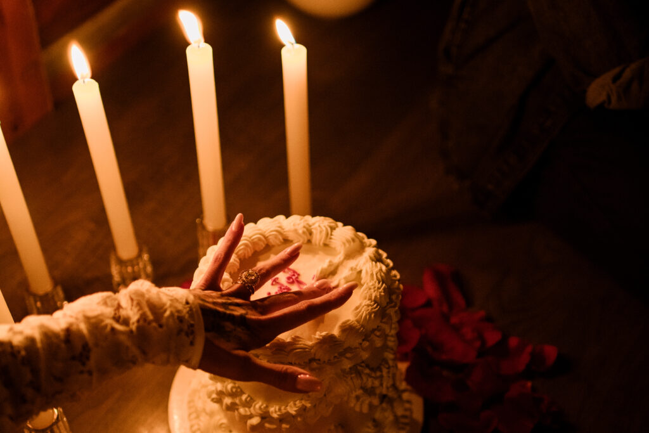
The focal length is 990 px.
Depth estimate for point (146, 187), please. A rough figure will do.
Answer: 118 cm
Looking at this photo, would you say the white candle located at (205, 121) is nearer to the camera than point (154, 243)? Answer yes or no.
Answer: yes
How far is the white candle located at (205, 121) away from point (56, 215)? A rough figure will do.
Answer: 31 cm
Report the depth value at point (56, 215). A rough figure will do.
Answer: 113 cm
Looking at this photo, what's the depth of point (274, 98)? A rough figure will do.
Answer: 133 cm
